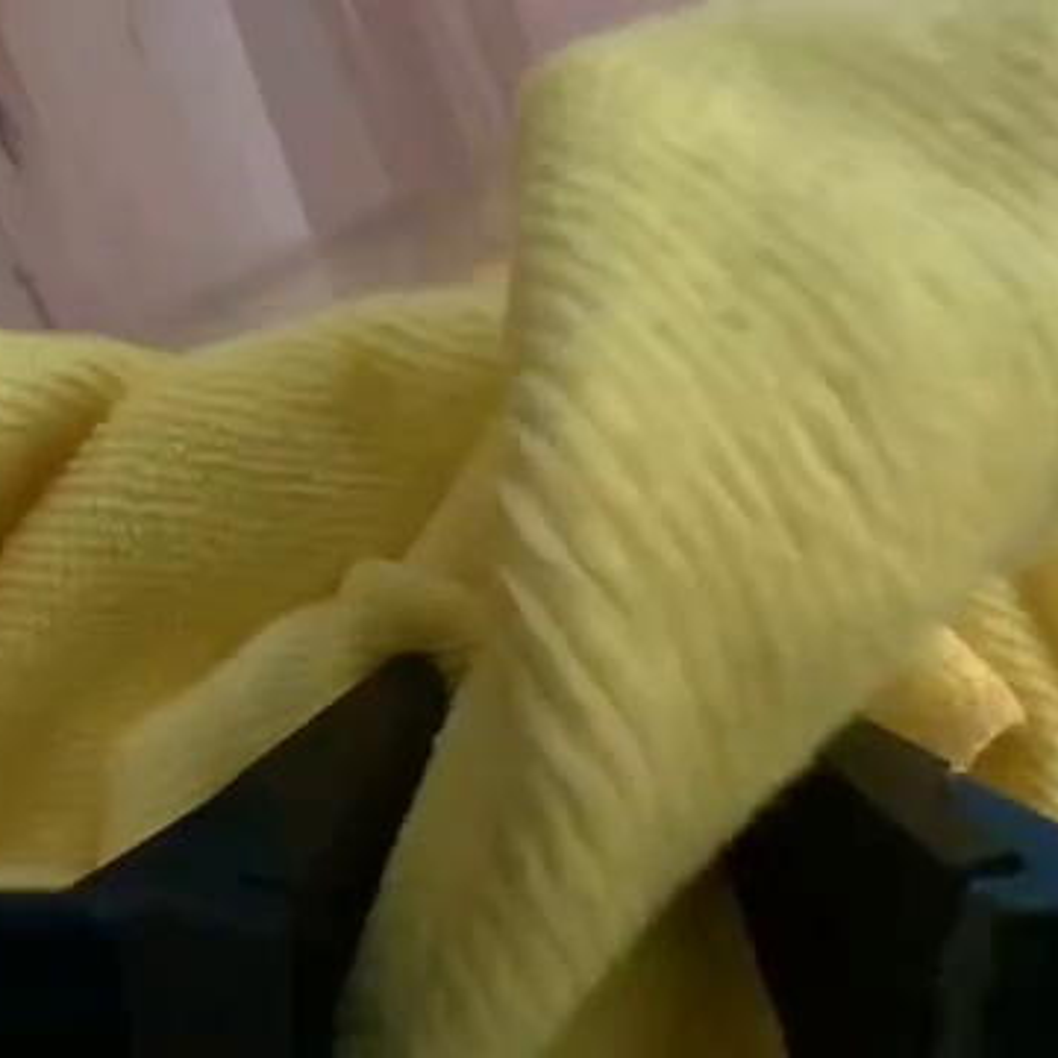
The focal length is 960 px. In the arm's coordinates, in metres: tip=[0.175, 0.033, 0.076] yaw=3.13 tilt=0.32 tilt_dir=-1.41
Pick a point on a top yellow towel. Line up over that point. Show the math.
Top yellow towel: pixel (768, 442)
Where the gripper would land: (582, 695)
Offset right in the image ≈ 0.012 m
Offset up in the image ≈ 0.026 m
Image right, in the arm's axes = (cos(yaw), sin(yaw)) = (cos(3.13), sin(3.13)) = (-1.000, 0.012)
Image up, in the arm's axes = (-sin(yaw), cos(yaw)) = (-0.012, -1.000)
Move = offset right × image right + offset up × image up = 0.012 × (-1.000, 0.012) + 0.026 × (-0.012, -1.000) = (-0.012, -0.026) m
New position = tip + move = (0.175, 0.033) + (-0.012, -0.026) = (0.163, 0.007) m
Distance to move = √((-0.012)² + (-0.026)²) = 0.029 m
Lined up to begin with (within 0.02 m)? 0.029 ≥ 0.02, so no
